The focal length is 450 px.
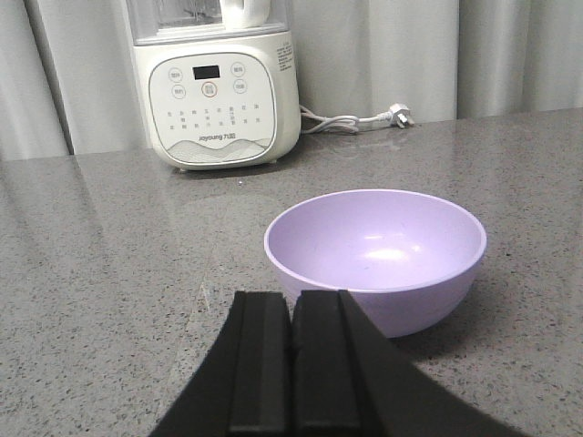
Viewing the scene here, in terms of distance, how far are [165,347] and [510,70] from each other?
2.209ft

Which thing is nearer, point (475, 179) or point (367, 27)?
point (475, 179)

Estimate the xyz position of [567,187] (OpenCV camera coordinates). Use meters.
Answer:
(0.273, -0.018, 0.456)

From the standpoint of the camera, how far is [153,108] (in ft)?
1.786

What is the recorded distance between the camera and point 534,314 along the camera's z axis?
286 millimetres

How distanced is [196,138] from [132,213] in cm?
12.0

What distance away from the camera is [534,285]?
1.028ft

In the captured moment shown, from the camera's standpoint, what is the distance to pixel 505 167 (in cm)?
52.1

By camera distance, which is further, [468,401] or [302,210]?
[302,210]

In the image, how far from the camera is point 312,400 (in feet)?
0.239

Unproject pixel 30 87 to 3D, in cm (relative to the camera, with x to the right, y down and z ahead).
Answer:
(-41.6, -18.7, 72.4)

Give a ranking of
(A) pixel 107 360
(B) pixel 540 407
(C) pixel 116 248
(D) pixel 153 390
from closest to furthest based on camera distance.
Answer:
1. (B) pixel 540 407
2. (D) pixel 153 390
3. (A) pixel 107 360
4. (C) pixel 116 248

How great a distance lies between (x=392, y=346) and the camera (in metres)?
0.086

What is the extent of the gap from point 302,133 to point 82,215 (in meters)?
0.363

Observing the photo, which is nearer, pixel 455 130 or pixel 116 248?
pixel 116 248

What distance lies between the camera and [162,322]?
315 millimetres

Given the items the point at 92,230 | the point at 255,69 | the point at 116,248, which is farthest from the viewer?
the point at 255,69

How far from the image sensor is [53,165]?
0.719 metres

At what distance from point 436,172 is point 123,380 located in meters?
0.396

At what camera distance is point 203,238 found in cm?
42.7

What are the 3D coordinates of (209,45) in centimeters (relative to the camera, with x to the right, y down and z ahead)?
(-9.6, -18.3, 51.9)

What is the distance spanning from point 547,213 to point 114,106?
0.635 metres

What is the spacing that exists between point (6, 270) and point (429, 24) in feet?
2.067
